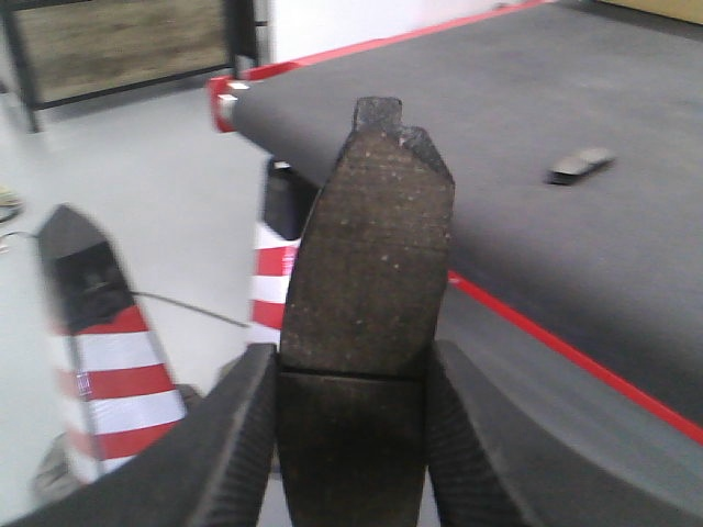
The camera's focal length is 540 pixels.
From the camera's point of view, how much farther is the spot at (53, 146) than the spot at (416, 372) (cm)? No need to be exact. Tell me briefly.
by 237 centimetres
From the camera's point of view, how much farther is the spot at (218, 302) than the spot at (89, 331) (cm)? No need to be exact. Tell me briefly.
by 82 centimetres
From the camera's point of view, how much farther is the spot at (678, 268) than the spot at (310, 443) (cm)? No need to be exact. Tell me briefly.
by 41 centimetres
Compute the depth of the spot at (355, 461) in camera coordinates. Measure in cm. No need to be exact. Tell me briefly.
That's 12 centimetres.
